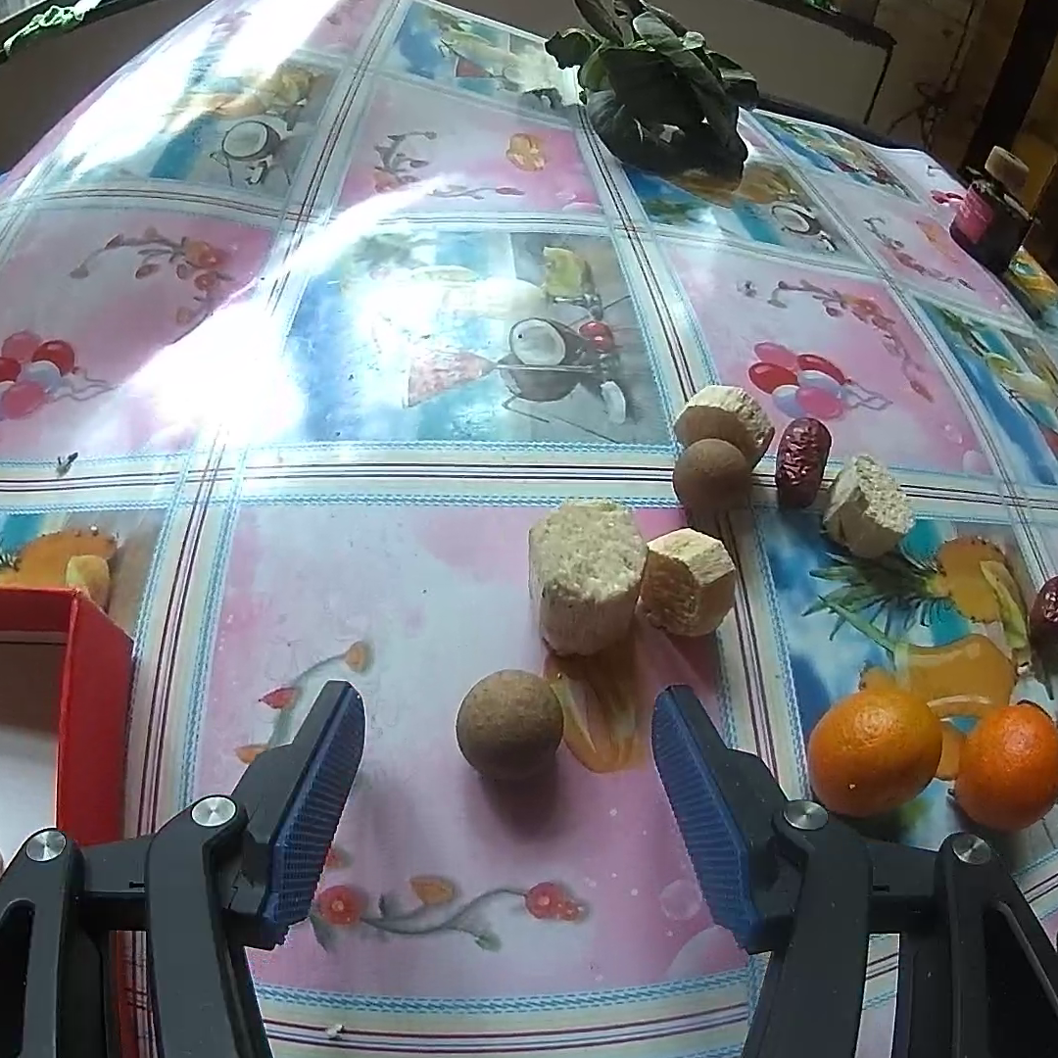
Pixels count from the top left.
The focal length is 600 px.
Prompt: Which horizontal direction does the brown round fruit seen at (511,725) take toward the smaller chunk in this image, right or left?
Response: right

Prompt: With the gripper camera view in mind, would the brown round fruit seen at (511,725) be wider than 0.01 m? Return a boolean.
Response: true

